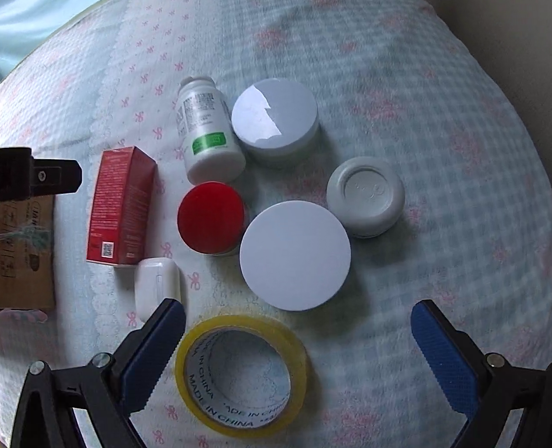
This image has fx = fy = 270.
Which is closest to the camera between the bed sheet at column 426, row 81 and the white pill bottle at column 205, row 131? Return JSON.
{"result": "white pill bottle"}
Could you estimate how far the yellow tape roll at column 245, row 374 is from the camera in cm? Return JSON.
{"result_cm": 18.9}
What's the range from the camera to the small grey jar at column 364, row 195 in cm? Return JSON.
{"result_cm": 16.8}
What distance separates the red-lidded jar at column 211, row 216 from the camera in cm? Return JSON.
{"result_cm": 18.4}
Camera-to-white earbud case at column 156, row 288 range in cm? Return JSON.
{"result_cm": 20.1}
